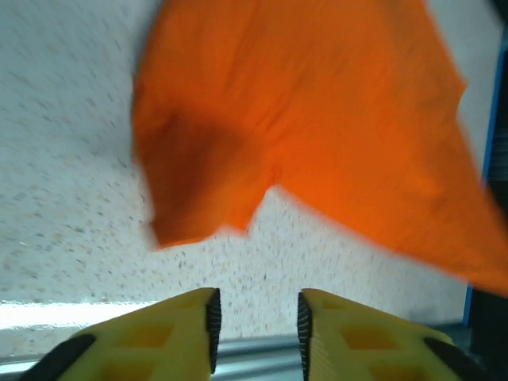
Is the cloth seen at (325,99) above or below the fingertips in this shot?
Above.

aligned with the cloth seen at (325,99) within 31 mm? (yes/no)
No.

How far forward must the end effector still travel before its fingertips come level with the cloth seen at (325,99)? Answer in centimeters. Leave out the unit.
27.4

